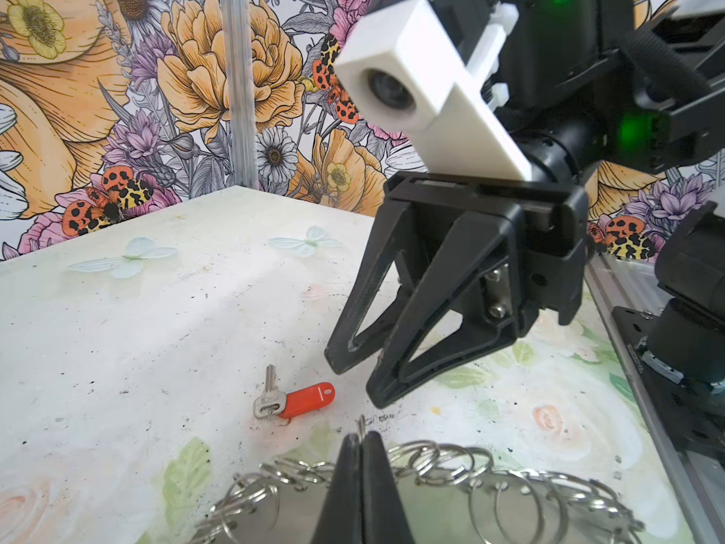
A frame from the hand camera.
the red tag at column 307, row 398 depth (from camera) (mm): 267
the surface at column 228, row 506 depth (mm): 203
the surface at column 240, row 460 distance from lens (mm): 229
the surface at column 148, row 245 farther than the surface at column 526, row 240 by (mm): 334
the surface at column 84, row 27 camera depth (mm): 456
